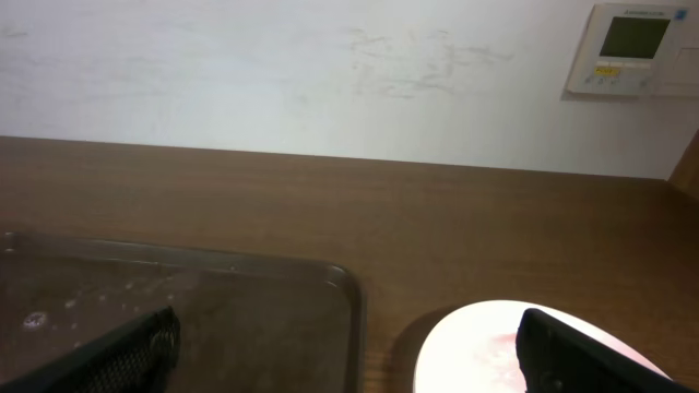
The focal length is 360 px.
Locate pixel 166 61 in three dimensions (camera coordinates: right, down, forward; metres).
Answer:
(-0.287, -0.214, 0.563)

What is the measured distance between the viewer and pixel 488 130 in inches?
23.78

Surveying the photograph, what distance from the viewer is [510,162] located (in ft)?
2.069

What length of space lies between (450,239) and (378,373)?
0.210 m

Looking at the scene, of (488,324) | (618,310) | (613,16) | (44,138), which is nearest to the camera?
(488,324)

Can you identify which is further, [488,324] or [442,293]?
[442,293]

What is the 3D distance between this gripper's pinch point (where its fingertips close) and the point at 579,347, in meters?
0.053

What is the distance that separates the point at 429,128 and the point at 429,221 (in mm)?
207

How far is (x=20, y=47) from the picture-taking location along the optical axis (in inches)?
21.99

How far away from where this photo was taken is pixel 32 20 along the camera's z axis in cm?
53.8

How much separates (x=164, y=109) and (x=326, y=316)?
19.02 inches

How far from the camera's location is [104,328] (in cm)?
28.9

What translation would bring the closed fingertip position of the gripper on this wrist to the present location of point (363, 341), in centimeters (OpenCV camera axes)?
(1.4, 8.1, 18.5)

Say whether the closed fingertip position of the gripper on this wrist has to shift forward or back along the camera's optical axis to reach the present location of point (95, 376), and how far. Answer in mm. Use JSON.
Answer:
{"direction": "back", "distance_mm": 29}

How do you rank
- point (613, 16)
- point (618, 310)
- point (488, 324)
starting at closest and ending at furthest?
point (488, 324)
point (618, 310)
point (613, 16)

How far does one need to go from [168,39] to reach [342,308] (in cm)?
49.4

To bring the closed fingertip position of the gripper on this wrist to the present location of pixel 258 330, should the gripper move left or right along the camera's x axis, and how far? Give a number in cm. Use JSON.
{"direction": "left", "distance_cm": 7.4}

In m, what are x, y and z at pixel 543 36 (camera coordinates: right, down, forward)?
(0.297, -0.240, 0.530)

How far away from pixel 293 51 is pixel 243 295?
0.388 meters

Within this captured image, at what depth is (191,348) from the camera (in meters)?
0.277

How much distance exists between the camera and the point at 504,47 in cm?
53.9

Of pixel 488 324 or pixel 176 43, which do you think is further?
pixel 176 43

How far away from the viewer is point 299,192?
0.516 m

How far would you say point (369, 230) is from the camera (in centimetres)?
44.0

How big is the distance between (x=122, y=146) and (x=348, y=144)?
1.316 feet

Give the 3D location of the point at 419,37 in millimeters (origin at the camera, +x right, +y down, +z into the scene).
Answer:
(112, -240, 537)

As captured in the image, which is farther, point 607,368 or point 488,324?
point 488,324
